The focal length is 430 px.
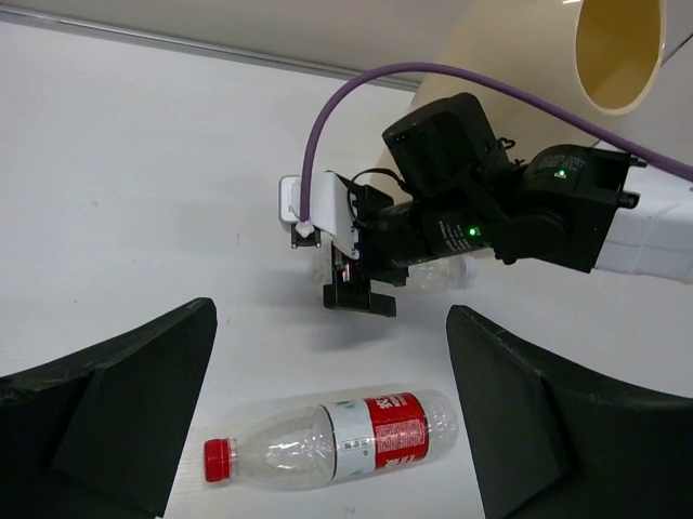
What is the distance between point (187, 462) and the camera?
0.36 metres

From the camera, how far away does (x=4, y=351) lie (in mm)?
356

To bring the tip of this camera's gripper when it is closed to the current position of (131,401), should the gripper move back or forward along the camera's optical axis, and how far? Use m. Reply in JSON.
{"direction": "back", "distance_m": 0.056}

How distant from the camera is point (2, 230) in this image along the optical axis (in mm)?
405

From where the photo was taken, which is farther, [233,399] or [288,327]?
[288,327]

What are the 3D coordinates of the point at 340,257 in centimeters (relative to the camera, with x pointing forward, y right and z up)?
(36.3, -0.5, 0.5)

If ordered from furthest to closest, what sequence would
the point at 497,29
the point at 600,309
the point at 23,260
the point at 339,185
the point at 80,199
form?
the point at 600,309
the point at 80,199
the point at 23,260
the point at 497,29
the point at 339,185

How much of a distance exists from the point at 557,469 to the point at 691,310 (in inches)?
31.67

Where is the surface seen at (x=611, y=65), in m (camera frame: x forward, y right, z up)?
(0.440, 0.277, 0.208)

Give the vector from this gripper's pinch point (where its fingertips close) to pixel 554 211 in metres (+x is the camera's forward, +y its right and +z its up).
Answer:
(0.119, 0.138, 0.050)

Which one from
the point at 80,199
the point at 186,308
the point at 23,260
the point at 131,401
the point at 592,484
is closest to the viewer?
the point at 592,484

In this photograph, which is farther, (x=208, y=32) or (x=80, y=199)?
(x=208, y=32)

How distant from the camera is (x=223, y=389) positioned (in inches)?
15.65

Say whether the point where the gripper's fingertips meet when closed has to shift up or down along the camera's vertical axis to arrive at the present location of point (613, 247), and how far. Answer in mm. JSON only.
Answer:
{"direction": "up", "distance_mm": 27}

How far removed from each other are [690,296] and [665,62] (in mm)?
475

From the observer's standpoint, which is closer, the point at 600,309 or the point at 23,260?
the point at 23,260

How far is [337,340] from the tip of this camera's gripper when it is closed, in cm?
31.7

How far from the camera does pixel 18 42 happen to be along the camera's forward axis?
0.53 meters

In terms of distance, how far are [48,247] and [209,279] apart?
15.5 centimetres

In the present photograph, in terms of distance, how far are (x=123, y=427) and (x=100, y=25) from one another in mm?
683

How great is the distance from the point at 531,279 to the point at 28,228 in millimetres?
607

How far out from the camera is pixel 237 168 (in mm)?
533

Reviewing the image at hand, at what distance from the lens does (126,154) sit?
492 mm

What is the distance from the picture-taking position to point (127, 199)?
46.3 cm

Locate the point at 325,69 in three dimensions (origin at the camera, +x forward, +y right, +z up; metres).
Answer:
(0.704, -0.035, 0.323)

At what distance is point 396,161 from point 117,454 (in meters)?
0.27

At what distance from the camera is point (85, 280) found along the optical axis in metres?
0.41
